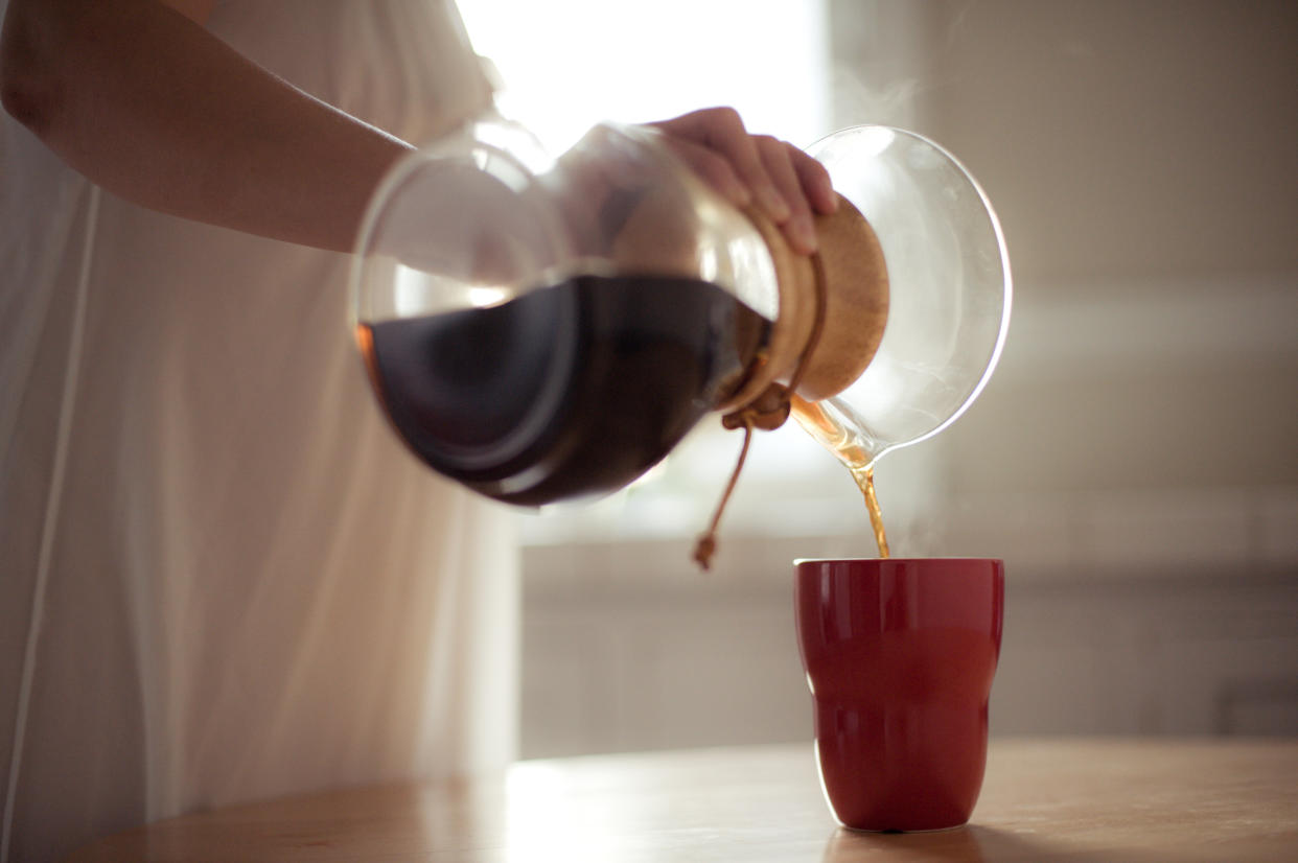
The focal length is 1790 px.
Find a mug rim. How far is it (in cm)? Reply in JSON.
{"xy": [897, 559], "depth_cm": 67.9}
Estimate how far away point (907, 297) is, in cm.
66.5
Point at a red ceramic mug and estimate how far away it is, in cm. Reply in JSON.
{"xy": [901, 682], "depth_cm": 67.6}
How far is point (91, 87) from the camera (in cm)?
64.1
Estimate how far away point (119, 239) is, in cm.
79.7
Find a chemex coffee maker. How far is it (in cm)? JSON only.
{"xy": [668, 305], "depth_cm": 54.7}
